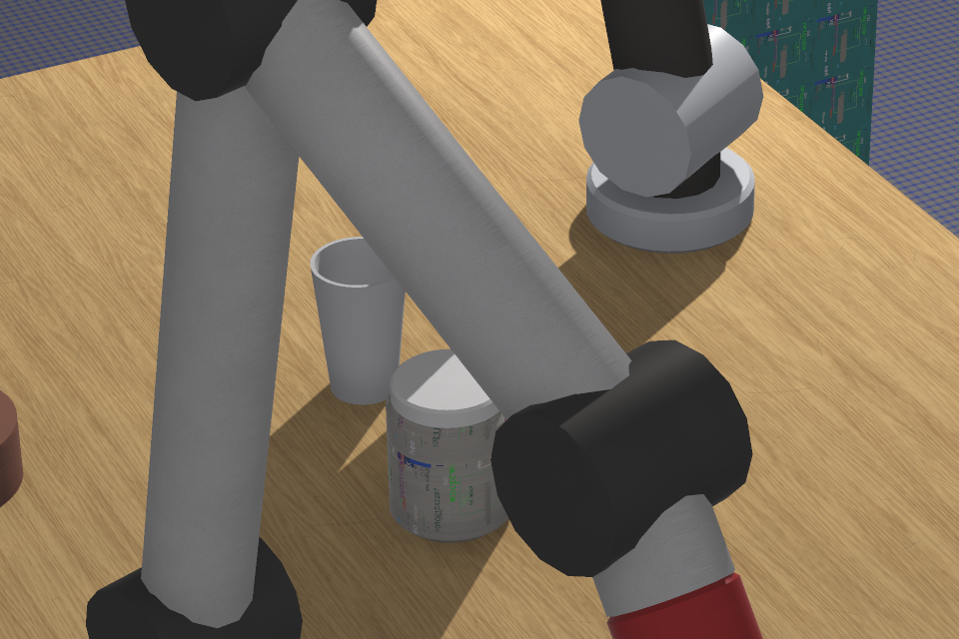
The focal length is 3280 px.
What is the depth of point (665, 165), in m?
2.489
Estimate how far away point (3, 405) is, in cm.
227.7
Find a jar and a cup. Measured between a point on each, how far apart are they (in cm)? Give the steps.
Jar: pixel (442, 450), depth ≈ 216.7 cm
Cup: pixel (358, 319), depth ≈ 231.0 cm
Offset in the image plane ≈ 10.6 cm
Depth offset = 231.0 - 216.7 = 14.3 cm
Straight-line distance = sqrt(offset in the image plane^2 + depth offset^2) = sqrt(10.6^2 + 14.3^2) = 17.8 cm
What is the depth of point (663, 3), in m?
2.456
